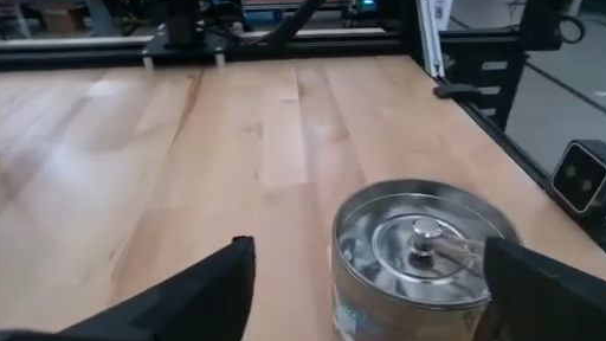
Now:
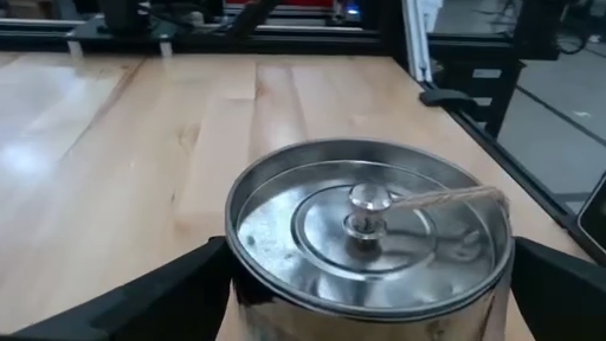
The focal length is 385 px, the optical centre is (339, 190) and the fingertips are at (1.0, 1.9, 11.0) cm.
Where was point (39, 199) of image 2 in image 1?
[164, 180]
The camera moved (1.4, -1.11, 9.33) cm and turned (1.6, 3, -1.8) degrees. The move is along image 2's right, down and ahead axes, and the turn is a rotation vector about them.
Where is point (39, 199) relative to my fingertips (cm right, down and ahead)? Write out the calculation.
Same point in image 1: (164, 180)
Lens distortion: small
Corrected for the turn = (164, 180) rotated by (-1.6, -3, 1.8) degrees = (139, 185)
Shift in x = 139 − 39 = 100 px
Pixels from centre = 139 − 339 = -200 px
Depth = (focal length × move right − pixels from centre × move ahead) / shift = (385 × 1.4 − (-200) × 9.33) / 100 = (539 − (-1866)) / 100 = 2405 / 100 = 24.1 cm
Right of the camera ≈ -19.0 cm
Down from the camera ≈ 0.5 cm
From the fingertips = (right, down, depth) − fingertips = (-19.0, 0.5, 24.1) − (1.0, 1.9, 11.0) = (-20.0, -1.4, 13.1) cm
Is that point where the fingertips would close? no
